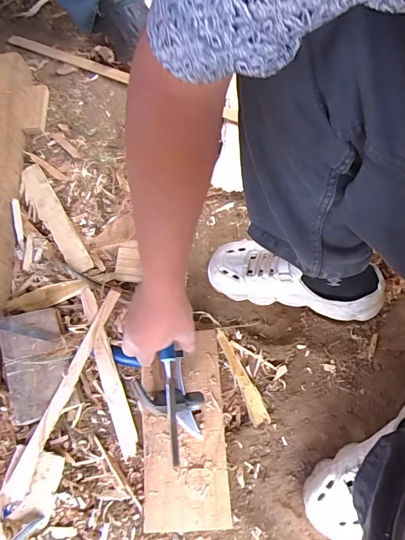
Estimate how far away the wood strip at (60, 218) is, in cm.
69.3
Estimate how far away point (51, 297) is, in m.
0.624
